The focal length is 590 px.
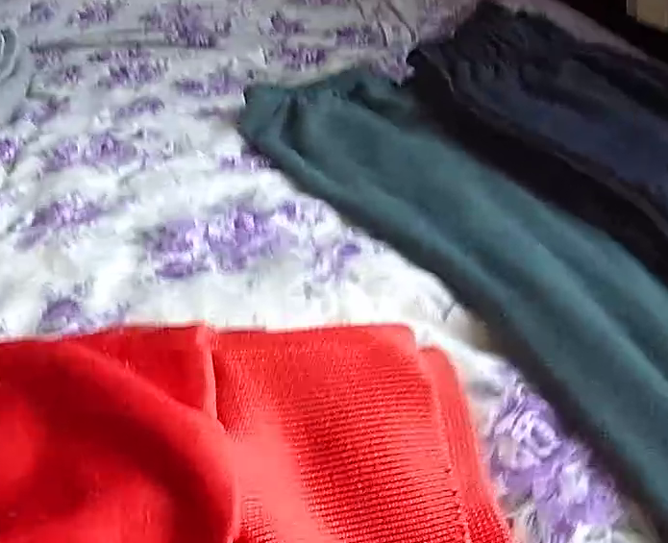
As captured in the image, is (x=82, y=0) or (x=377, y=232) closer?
(x=377, y=232)

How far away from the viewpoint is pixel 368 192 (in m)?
0.27

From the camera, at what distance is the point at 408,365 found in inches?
5.20

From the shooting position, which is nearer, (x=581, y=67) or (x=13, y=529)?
(x=13, y=529)

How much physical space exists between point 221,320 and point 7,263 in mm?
113

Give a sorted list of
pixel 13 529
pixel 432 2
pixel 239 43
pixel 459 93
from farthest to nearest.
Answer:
pixel 432 2, pixel 239 43, pixel 459 93, pixel 13 529

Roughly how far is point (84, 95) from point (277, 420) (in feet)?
1.48

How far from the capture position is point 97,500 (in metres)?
0.10

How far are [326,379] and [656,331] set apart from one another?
122mm

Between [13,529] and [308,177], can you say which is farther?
[308,177]

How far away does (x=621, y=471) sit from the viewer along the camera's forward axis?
5.49 inches

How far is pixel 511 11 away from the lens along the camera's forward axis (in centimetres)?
40.4

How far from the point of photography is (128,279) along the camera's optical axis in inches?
8.49

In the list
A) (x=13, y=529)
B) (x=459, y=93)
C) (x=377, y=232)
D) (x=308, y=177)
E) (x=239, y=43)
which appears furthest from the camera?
(x=239, y=43)

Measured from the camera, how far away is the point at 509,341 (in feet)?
0.60

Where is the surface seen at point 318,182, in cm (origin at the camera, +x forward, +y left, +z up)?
(28.5, 0.6, 4.3)

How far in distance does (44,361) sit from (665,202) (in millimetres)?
237

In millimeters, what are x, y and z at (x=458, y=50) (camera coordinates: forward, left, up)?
(379, -91, 151)

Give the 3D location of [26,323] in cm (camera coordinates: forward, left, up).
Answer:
(19.3, 11.0, -1.6)

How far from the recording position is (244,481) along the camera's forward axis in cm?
10.5

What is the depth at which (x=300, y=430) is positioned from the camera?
117 millimetres

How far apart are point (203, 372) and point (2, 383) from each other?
0.166 feet

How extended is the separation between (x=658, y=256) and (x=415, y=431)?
0.503 ft
